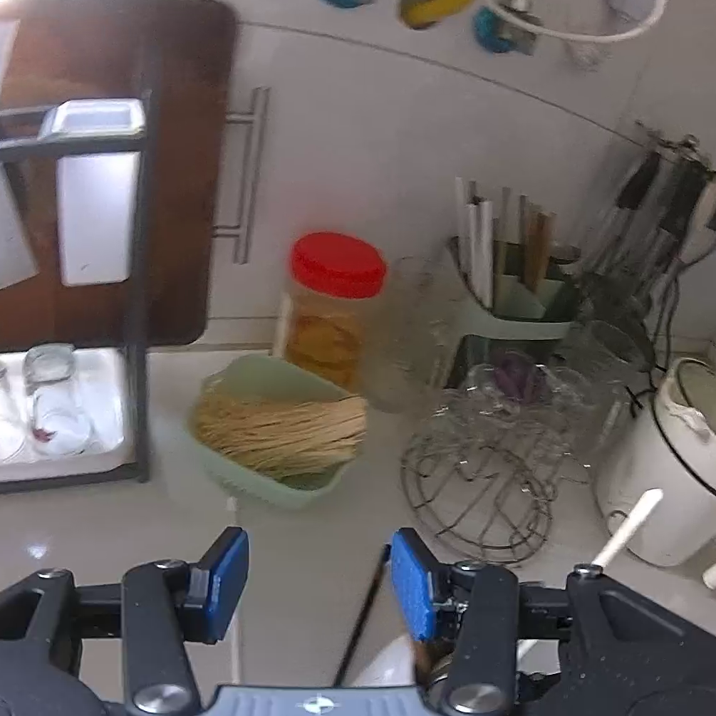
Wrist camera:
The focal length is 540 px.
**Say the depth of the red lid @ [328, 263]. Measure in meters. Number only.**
0.460

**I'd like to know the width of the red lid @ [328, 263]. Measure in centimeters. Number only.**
8.7

